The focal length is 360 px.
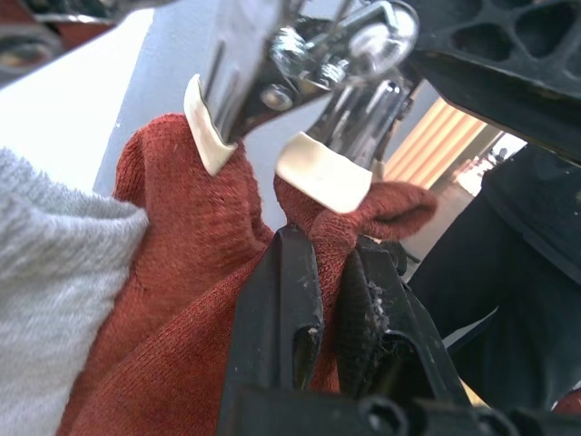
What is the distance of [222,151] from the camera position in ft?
0.27

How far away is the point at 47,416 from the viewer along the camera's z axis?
9.7cm

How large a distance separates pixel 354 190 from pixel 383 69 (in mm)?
27

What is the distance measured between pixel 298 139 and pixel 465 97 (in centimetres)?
3.6

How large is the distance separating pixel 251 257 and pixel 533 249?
0.58m

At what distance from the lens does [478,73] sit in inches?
2.52

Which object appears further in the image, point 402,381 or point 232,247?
point 232,247

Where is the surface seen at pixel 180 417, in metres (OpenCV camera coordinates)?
(-0.028, 0.050, 0.087)

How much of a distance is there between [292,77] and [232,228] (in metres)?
0.04

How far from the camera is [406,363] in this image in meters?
0.06

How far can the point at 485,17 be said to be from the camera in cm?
6.2

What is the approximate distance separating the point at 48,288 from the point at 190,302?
3.3cm

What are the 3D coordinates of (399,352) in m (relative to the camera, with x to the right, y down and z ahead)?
(0.019, 0.024, 0.062)

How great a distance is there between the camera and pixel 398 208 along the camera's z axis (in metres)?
0.09

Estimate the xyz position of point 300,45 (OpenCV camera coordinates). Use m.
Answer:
(0.002, -0.030, 0.062)

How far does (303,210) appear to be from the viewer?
0.09 metres

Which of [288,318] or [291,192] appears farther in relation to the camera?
[291,192]

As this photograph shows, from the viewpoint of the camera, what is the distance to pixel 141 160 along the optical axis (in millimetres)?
97

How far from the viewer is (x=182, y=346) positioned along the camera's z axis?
0.279 feet

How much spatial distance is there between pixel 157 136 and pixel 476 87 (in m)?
0.07
